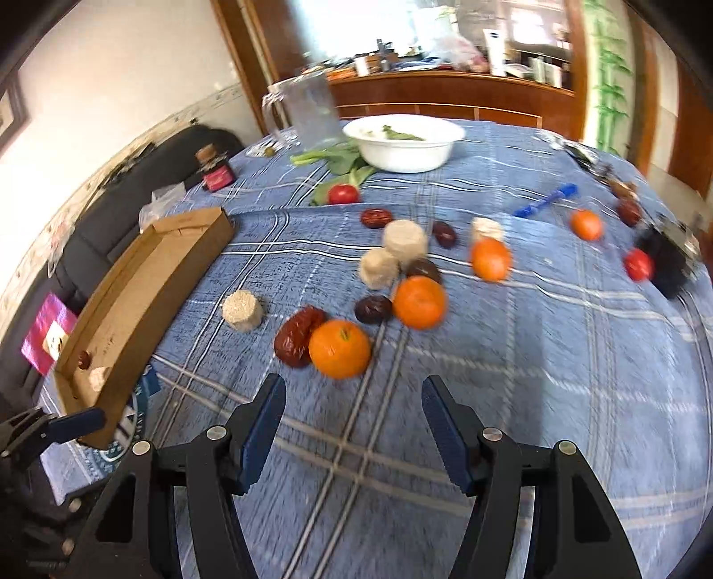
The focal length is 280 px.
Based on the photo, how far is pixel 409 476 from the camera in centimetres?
12.2

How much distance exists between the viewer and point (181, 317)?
240mm

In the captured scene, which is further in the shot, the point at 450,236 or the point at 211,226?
the point at 211,226

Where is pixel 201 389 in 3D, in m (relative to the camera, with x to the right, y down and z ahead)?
(-0.116, 0.063, 0.182)

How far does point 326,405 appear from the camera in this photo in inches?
6.23

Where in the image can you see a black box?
[664,263]

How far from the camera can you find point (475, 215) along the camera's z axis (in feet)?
0.71

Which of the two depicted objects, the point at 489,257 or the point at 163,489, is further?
the point at 489,257

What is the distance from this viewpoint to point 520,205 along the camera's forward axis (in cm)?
23.1

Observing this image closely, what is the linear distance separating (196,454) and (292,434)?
0.10 meters

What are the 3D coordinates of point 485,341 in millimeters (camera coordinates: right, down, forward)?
(85, 22, 159)

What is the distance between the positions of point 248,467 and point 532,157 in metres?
0.45

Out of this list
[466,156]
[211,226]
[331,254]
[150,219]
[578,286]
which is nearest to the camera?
[578,286]

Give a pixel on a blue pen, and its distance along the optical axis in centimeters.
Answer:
(545, 201), 22.3 centimeters

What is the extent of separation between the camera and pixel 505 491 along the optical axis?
0.159 feet

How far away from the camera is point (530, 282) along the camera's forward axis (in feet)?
0.58

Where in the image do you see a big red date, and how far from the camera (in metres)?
(296, 339), 0.168 metres

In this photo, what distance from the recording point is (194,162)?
1008 mm

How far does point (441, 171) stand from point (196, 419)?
0.36 metres

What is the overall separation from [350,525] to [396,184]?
0.32 meters
